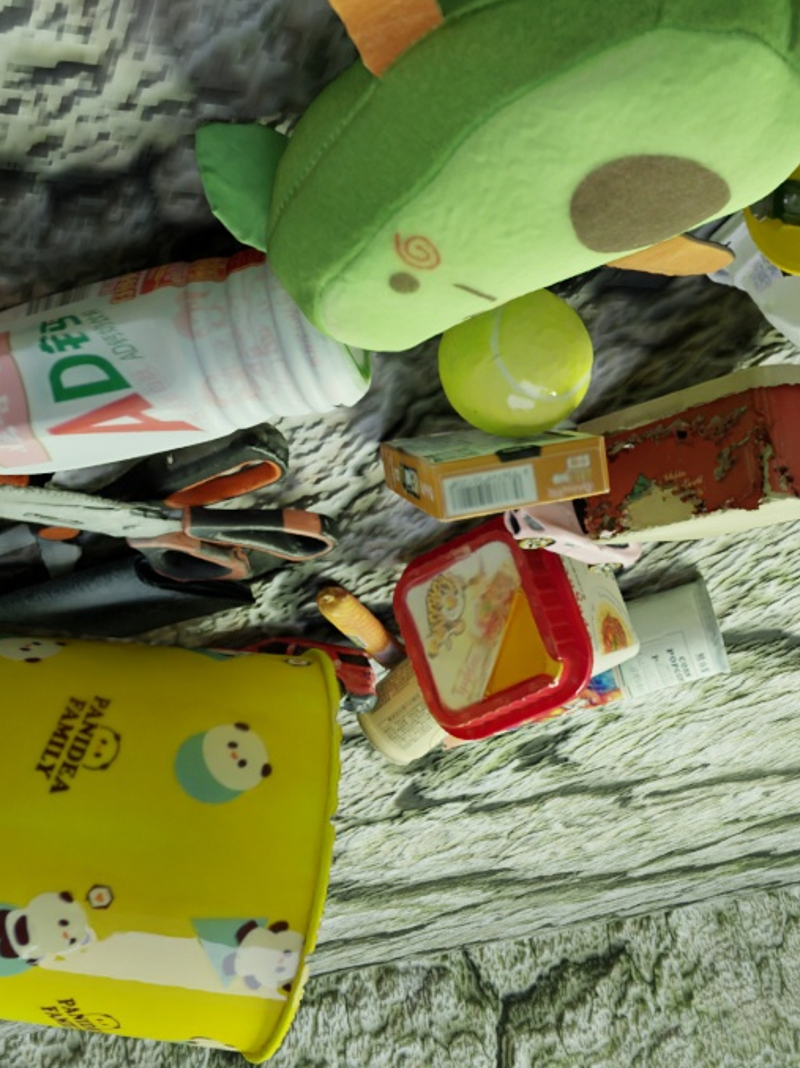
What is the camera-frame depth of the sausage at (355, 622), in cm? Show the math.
Edges: (320, 588), (400, 662)
Actual span parallel to the image plane ~ 7.1 cm
Span in the image = sqrt((400 - 320)**2 + (662 - 588)**2) = 109 px
Focal length ~ 1450 px
Depth = focal length * actual span / span in the image = 1450 * 7.1 / 109 = 94.4 cm
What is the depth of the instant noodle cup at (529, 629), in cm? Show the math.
Edges: (414, 676), (613, 577)
Actual span parallel to the image plane ~ 13.6 cm
Span in the image = sqrt((613 - 414)**2 + (676 - 577)**2) = 222 px
Depth = focal length * actual span / span in the image = 1450 * 13.6 / 222 = 88.8 cm
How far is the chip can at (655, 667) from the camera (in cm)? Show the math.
Edges: (531, 719), (726, 654)
Actual span parallel to the image plane ~ 14.8 cm
Span in the image = sqrt((726 - 531)**2 + (719 - 654)**2) = 206 px
Depth = focal length * actual span / span in the image = 1450 * 14.8 / 206 = 104.2 cm
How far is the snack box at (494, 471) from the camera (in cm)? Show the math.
Edges: (387, 485), (605, 455)
Actual span parallel to the image plane ~ 10.1 cm
Span in the image = sqrt((605 - 387)**2 + (485 - 455)**2) = 220 px
Depth = focal length * actual span / span in the image = 1450 * 10.1 / 220 = 66.6 cm
